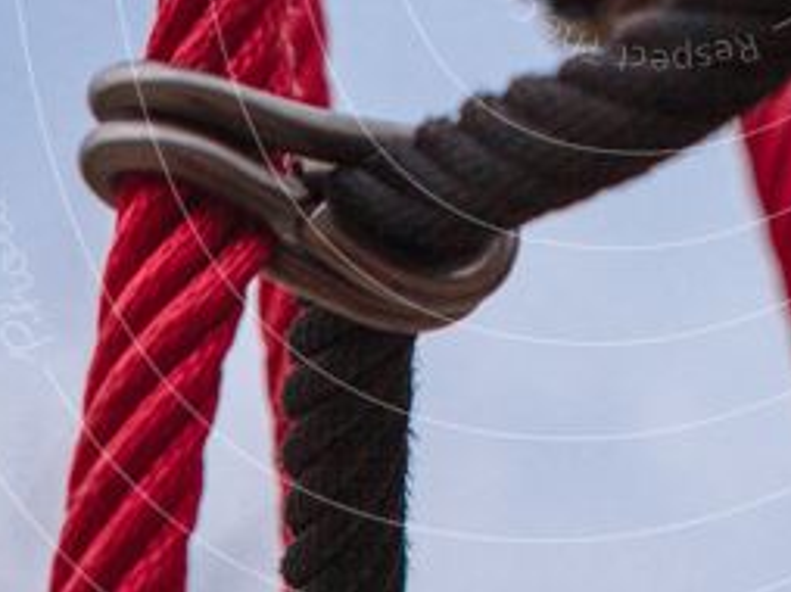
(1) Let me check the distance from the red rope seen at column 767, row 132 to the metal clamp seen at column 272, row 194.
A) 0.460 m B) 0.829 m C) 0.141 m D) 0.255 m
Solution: D
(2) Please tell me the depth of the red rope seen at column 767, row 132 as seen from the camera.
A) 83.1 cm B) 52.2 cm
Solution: A
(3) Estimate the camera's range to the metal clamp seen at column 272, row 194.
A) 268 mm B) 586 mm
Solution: B
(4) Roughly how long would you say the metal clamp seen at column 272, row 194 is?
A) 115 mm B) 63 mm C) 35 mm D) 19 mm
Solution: B
